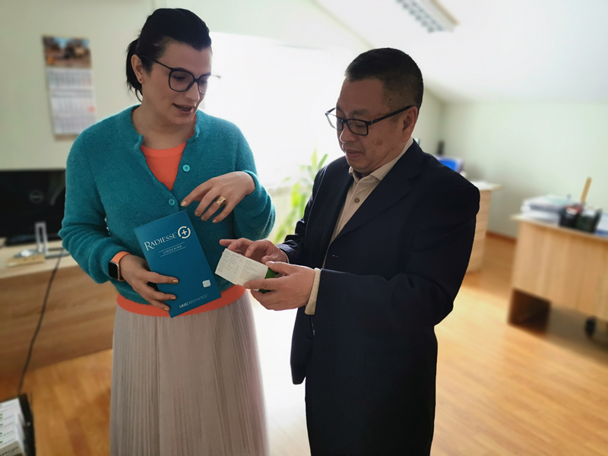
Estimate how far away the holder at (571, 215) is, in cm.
293.3
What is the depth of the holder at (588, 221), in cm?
285.1
